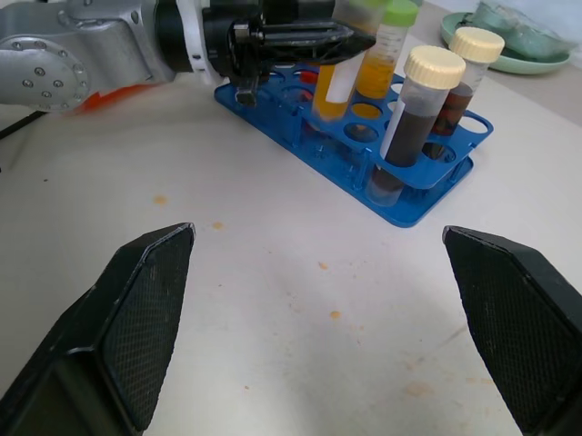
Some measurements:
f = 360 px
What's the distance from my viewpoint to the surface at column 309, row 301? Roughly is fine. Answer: Close to 22 centimeters.
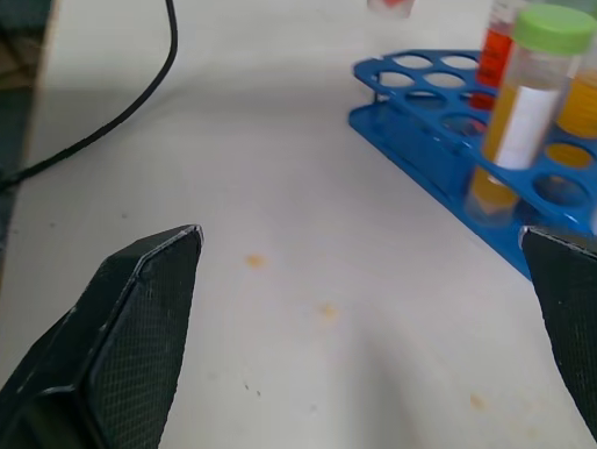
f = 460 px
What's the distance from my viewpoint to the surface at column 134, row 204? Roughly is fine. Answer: Close to 27 centimeters.
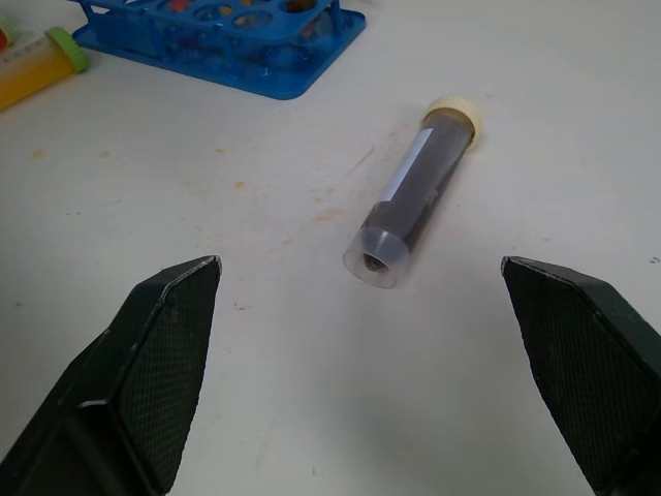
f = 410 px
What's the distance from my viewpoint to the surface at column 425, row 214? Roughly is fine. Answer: Close to 19 centimeters.
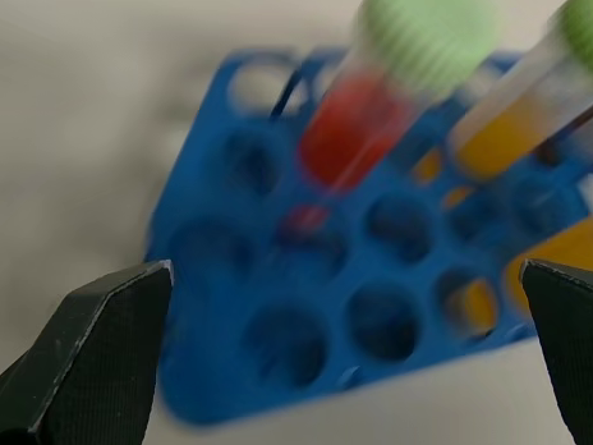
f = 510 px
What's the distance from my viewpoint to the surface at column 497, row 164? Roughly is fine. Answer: Close to 21 centimeters.
